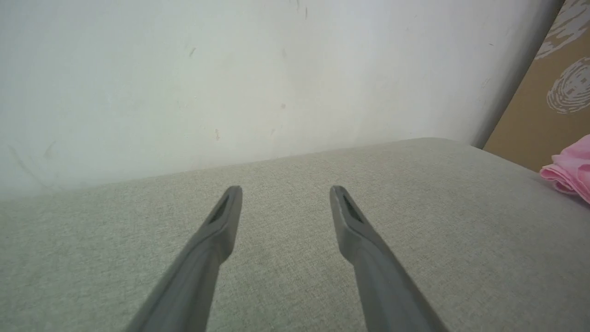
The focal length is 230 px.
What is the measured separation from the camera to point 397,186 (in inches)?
11.34

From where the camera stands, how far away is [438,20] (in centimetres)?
52.2

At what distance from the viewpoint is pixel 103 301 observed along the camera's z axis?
13.0 centimetres

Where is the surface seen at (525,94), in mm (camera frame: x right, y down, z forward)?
(693, -199, 646)

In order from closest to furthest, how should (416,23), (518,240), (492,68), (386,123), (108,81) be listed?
(518,240)
(108,81)
(416,23)
(386,123)
(492,68)

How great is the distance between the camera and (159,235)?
18.3cm

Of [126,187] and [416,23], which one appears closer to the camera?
[126,187]

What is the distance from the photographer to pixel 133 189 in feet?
0.81

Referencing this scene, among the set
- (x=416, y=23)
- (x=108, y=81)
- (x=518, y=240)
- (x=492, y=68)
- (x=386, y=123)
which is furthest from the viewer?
(x=492, y=68)

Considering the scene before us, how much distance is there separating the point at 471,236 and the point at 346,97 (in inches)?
14.51

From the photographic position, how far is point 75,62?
10.57 inches

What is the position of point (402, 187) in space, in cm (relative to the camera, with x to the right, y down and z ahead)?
(13.6, 3.4, 28.4)

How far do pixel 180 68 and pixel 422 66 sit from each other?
56.2 cm

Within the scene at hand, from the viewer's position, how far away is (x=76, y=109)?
0.955ft

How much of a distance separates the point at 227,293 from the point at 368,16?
0.50 m

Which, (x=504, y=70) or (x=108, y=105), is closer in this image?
(x=108, y=105)

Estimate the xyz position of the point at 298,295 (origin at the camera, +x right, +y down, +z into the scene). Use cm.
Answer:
(0.4, 8.6, 14.4)

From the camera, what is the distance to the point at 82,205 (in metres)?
0.22

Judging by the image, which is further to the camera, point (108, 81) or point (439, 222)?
point (108, 81)

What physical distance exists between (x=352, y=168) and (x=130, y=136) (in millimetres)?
335

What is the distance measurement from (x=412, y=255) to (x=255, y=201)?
14.8 cm

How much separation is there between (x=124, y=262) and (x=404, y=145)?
0.47 metres

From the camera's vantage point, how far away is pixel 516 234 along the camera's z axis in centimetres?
22.2
